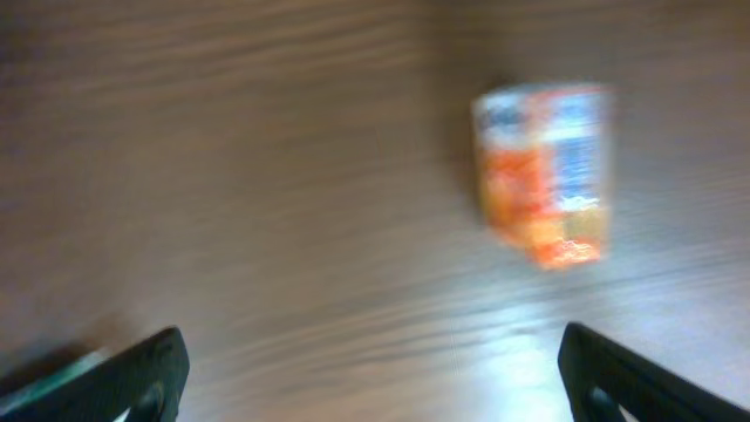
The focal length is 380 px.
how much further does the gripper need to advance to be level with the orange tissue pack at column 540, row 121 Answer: I'd say 80mm.
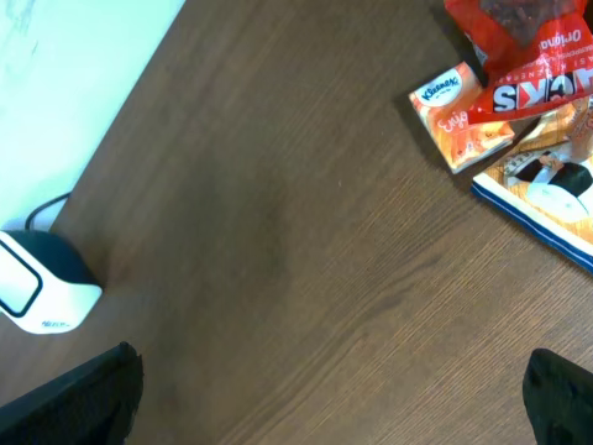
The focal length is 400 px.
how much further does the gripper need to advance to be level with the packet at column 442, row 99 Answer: I'd say 262mm.
